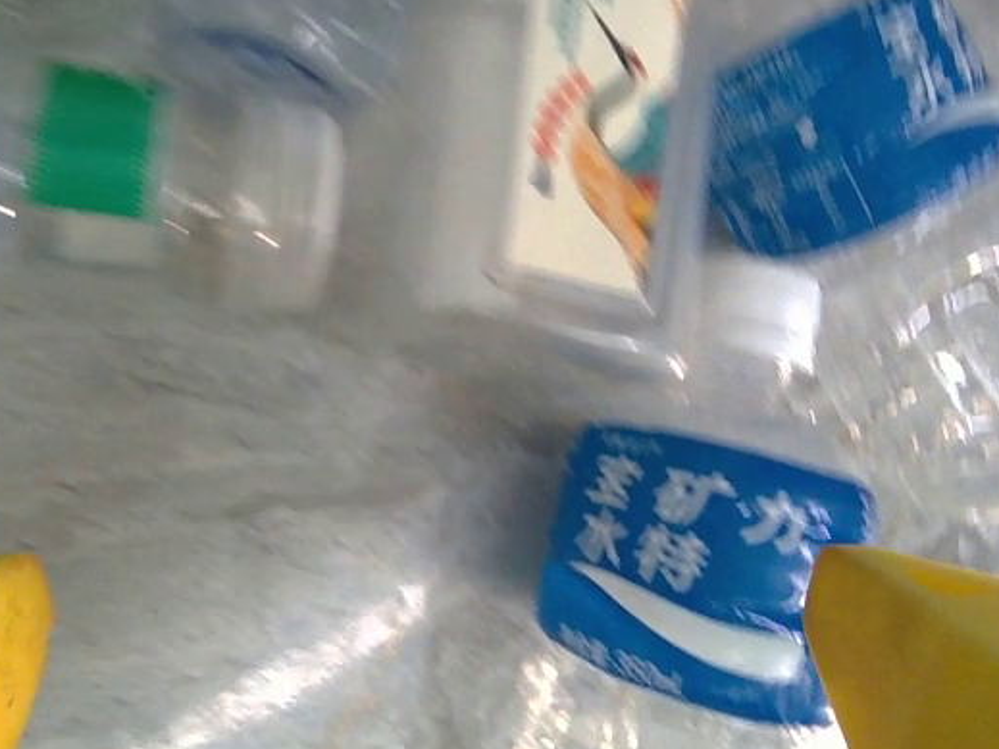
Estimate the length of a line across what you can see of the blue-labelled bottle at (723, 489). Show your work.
Real size ≈ 9.2 cm
Edges: (674, 697), (777, 269)
Size in pixels = √((777 - 674)² + (697 - 269)²) = 440 px
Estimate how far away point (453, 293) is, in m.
0.130
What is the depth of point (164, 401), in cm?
16.2
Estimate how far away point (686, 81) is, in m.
0.140
